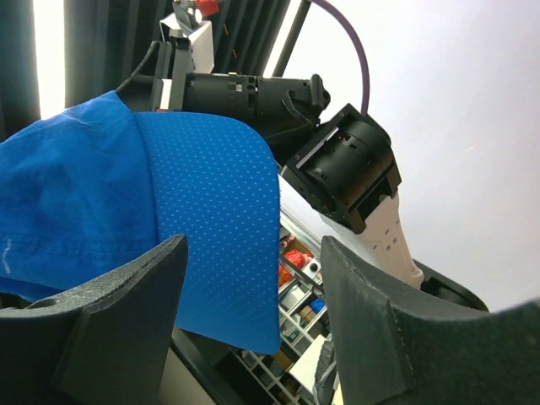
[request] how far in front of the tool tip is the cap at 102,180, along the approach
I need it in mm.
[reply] The cap at 102,180 is 57 millimetres ahead.
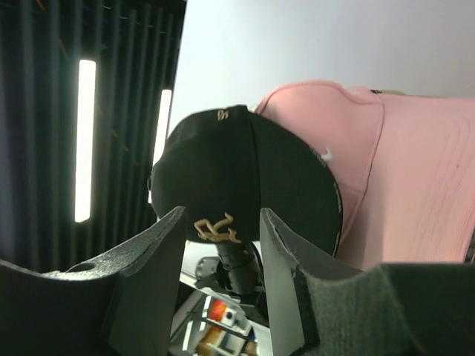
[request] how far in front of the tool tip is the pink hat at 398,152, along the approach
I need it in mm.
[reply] The pink hat at 398,152 is 66 millimetres ahead.
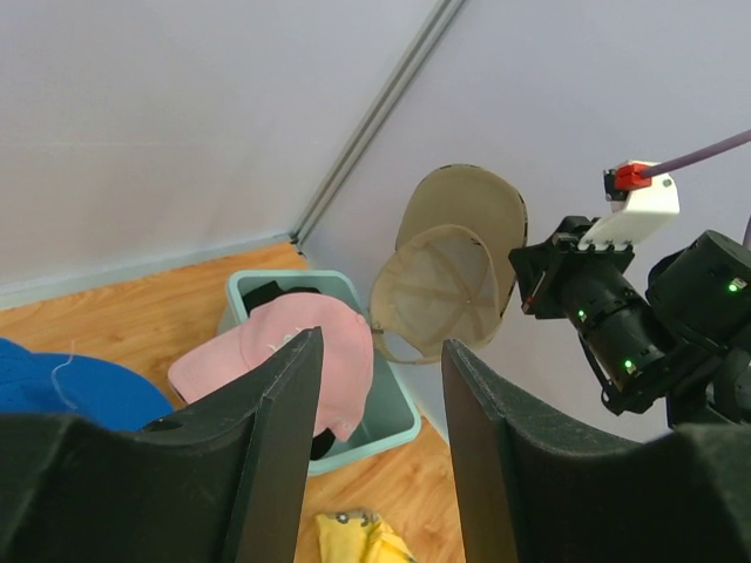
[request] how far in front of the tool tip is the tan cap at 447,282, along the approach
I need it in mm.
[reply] The tan cap at 447,282 is 290 millimetres ahead.
